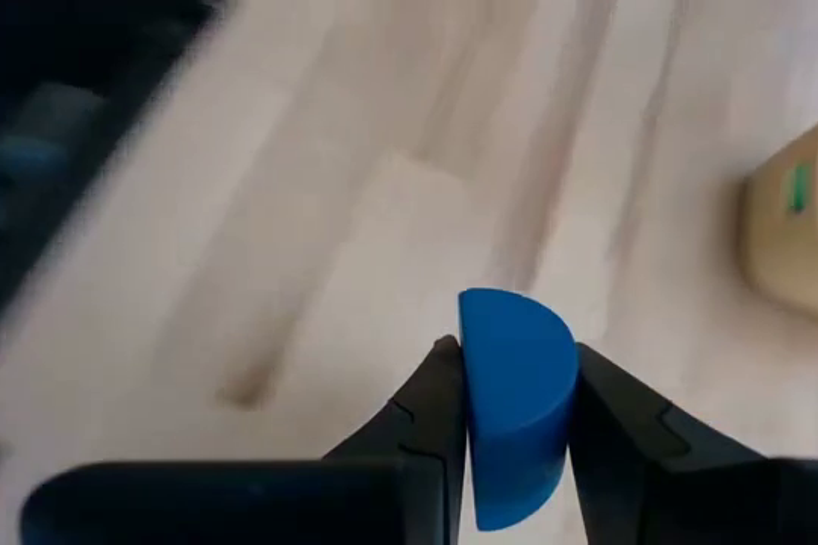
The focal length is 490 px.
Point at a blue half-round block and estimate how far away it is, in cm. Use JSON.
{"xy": [515, 403], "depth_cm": 8.2}
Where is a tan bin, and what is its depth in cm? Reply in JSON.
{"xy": [806, 258], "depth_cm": 24.1}
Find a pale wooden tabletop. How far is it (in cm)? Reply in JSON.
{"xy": [359, 212], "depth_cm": 22.1}
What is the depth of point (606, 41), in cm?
29.7
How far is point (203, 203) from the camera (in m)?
0.201
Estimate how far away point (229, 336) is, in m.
0.192
